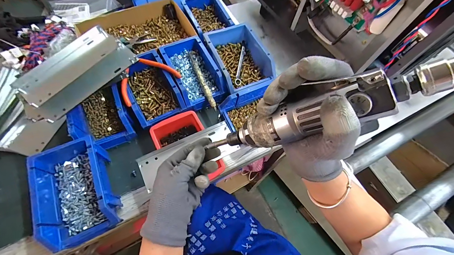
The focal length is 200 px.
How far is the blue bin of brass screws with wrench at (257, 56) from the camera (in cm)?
50.3
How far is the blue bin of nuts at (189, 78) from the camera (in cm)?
48.3
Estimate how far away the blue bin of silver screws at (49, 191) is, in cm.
35.5
